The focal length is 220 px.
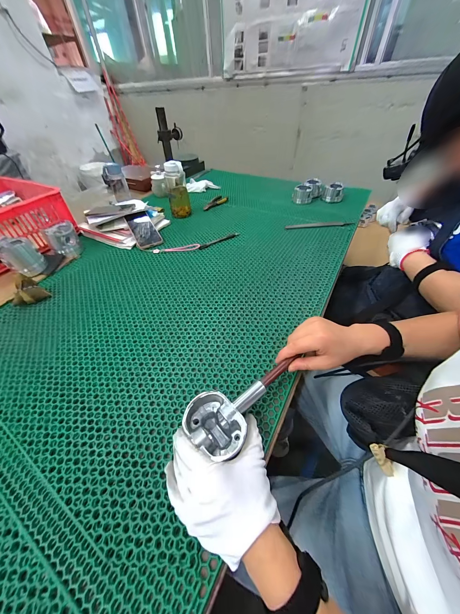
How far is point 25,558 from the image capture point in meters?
0.244

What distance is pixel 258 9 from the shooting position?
150.0 cm

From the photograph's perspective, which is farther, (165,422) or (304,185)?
(304,185)

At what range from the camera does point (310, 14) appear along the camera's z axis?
144.6 centimetres

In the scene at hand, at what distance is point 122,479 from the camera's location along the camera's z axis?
0.288 m

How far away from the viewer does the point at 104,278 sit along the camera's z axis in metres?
0.598

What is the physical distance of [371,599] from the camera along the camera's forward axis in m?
0.277

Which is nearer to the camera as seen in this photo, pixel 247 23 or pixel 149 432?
pixel 149 432

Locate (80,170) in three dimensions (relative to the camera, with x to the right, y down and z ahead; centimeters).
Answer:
(-151.5, -137.3, 217.8)

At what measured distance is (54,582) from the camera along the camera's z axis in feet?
0.760

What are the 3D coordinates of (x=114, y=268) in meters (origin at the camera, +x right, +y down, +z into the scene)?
(-0.336, -0.112, 0.628)

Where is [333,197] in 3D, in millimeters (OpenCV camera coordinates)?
(416, -439, 867)

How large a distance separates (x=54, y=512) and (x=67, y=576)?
6.6cm

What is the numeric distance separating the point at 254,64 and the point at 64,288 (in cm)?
226.4

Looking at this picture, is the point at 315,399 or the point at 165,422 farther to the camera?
the point at 315,399

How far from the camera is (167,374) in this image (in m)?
0.392

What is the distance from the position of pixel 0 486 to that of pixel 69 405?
111mm

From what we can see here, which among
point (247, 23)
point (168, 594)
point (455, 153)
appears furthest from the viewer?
point (247, 23)

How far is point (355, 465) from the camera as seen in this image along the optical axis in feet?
1.264

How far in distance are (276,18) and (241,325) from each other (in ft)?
7.590

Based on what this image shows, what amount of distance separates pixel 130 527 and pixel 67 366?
0.288 meters

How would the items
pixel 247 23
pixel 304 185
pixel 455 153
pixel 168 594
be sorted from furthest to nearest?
1. pixel 247 23
2. pixel 304 185
3. pixel 455 153
4. pixel 168 594

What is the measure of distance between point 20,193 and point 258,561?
1222 millimetres
